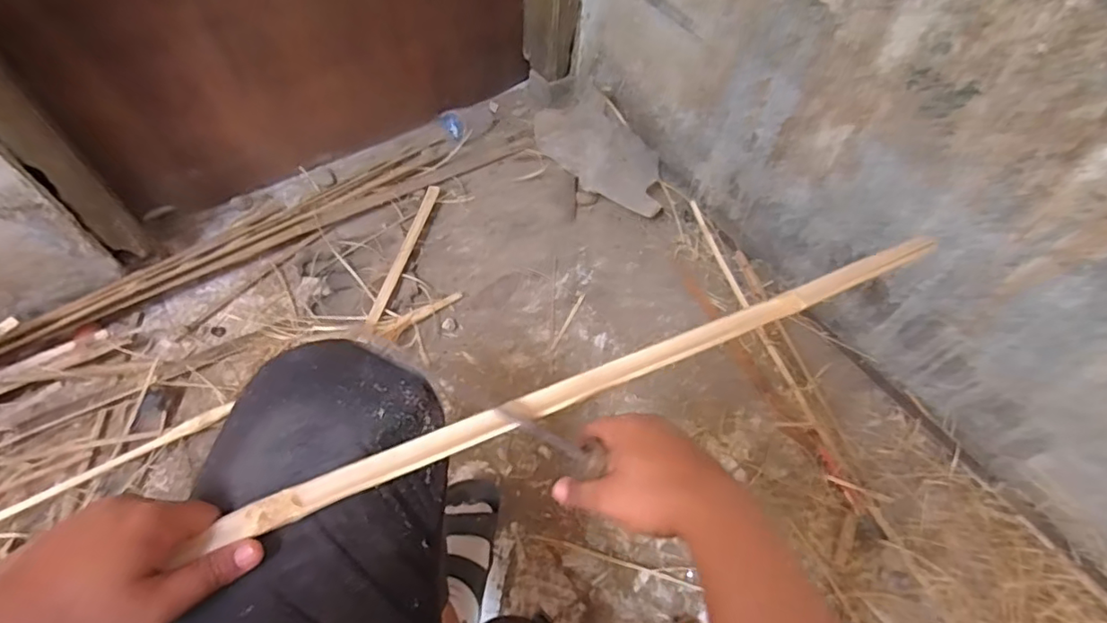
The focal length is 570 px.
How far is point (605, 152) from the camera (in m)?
1.06
